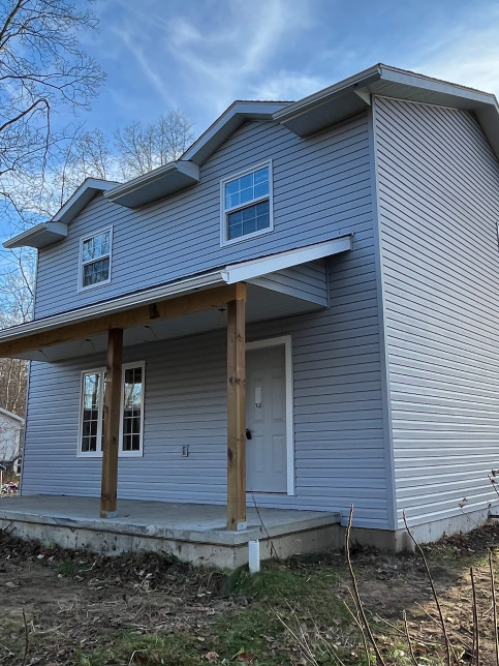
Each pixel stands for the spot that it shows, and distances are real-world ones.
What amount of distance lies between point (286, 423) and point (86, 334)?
3.23m

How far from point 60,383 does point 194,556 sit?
24.8ft

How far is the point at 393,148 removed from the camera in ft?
28.0

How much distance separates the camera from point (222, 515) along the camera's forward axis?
759cm

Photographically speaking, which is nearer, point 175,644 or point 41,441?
point 175,644

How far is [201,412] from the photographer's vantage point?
31.9 feet

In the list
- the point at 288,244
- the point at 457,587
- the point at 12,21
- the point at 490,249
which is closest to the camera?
the point at 457,587

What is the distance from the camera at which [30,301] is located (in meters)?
28.0

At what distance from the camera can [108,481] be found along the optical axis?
7987 mm

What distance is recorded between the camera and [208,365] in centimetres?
972

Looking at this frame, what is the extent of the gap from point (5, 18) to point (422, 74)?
52.5ft

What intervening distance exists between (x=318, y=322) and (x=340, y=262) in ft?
2.99

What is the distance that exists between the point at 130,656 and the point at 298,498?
175 inches

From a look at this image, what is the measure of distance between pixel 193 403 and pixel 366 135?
5.07m

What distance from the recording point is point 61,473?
12.5m

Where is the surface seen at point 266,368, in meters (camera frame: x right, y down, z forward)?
(0.27, 0.55, 8.93)

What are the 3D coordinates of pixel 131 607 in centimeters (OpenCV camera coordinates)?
(-103, 243, 525)

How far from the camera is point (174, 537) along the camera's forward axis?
6610 millimetres

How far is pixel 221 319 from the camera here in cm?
872

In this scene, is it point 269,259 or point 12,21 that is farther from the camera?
point 12,21

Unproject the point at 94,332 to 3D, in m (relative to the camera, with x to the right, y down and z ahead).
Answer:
(-2.23, -0.01, 8.61)

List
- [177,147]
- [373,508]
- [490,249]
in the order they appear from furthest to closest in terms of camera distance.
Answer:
[177,147] → [490,249] → [373,508]
